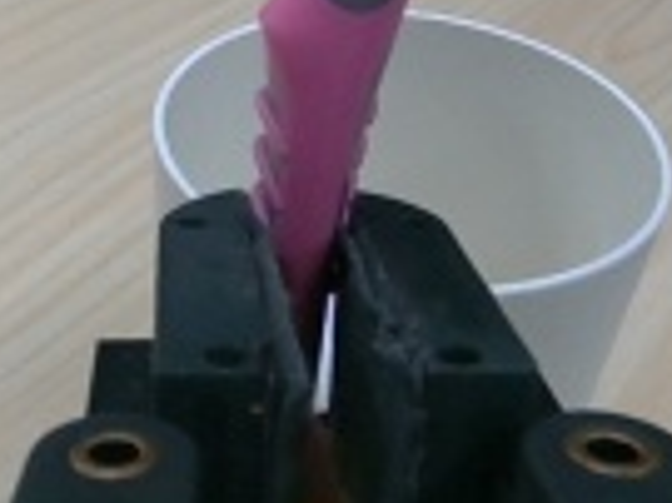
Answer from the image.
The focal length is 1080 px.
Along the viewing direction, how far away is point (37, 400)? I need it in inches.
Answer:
Somewhere near 9.4 inches.
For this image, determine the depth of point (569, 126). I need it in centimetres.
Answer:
I'd say 18.9 centimetres.
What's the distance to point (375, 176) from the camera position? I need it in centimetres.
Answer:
21.2 centimetres or so.
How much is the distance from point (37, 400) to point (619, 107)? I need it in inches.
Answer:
I get 5.5 inches.
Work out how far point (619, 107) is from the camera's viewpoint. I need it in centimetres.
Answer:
Depth: 17.9 centimetres.
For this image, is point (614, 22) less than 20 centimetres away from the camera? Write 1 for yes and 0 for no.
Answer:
0
